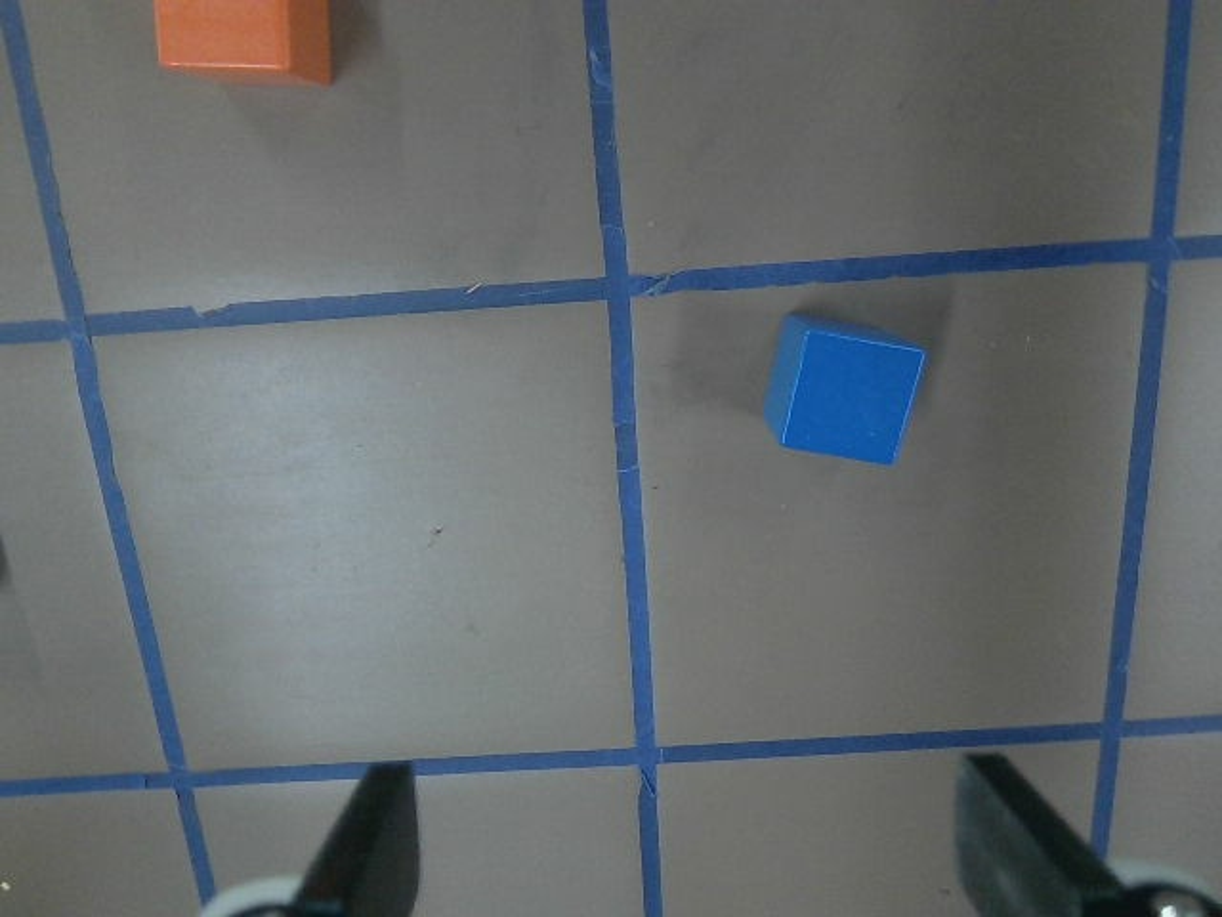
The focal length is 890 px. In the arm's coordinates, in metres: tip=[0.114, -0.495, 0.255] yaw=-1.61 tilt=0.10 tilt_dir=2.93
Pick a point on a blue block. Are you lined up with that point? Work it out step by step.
Blue block: at (842, 390)
Going straight down, the gripper lands at: (650, 464)
Error right in the picture ≈ 0.075 m
Error up in the picture ≈ 0.040 m
Picture right, in the arm's axes = (cos(yaw), sin(yaw)) = (cos(-1.61), sin(-1.61)) = (-0.039, -0.999)
Picture up, in the arm's axes = (-sin(yaw), cos(yaw)) = (0.999, -0.039)
Move = error right * picture right + error up * picture up = 0.075 * (-0.039, -0.999) + 0.040 * (0.999, -0.039) = (0.037, -0.076) m
Goal = tip + move = (0.114, -0.495) + (0.037, -0.076) = (0.151, -0.571) m
Distance to move = sqrt(0.037^2 + (-0.076)^2) = 0.085 m
Lined up (within 0.02 m)? 0.085 >= 0.02, so no
